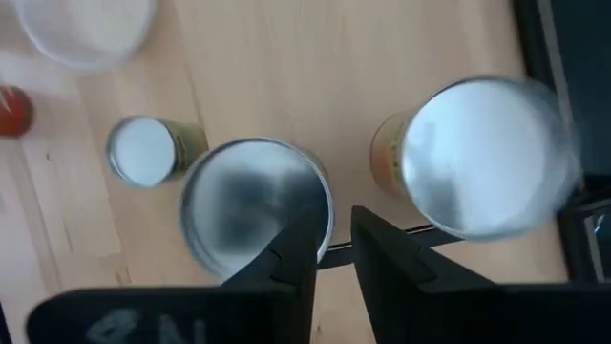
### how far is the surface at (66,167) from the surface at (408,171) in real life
44.0 centimetres

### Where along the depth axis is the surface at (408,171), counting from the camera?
12.8 centimetres

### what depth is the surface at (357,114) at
22.0 centimetres

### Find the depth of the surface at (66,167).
39.3 centimetres

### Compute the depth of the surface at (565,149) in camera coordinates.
12.1 centimetres

